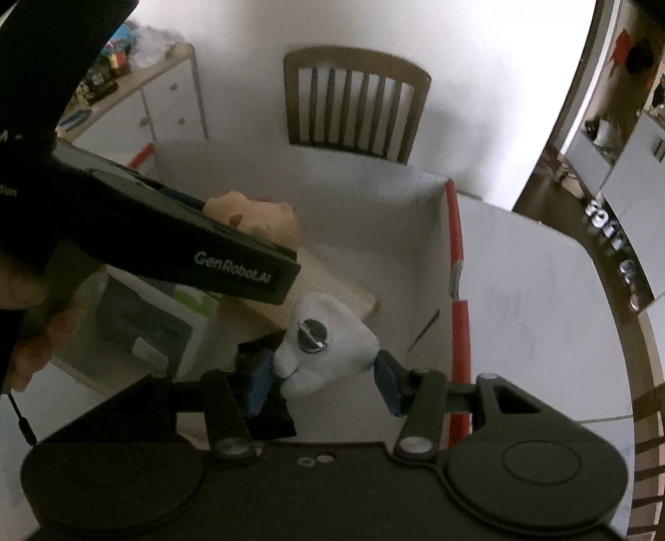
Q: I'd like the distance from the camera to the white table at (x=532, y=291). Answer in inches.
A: That's 12 inches.
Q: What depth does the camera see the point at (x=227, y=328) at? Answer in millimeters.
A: 247 millimeters.
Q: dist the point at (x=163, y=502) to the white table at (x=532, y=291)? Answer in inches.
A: ~14 inches
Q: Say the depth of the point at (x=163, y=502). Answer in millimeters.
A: Maybe 36 millimeters.
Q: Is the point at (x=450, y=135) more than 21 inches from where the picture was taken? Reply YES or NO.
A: YES
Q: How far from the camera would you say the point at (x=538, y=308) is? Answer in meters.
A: 0.28 meters or so.
